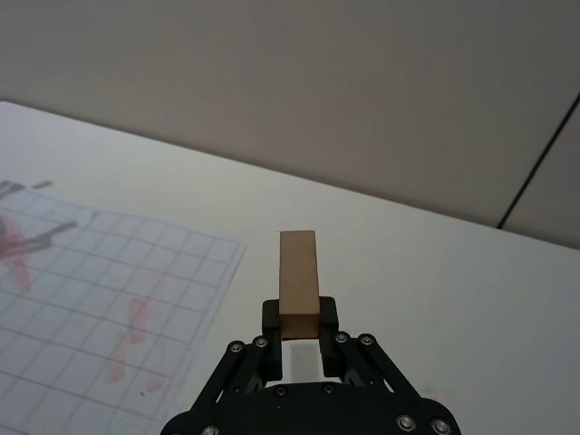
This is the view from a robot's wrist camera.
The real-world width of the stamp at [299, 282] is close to 18 mm.
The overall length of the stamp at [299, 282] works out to 50 mm.
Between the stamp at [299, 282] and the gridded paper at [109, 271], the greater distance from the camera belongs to the gridded paper.
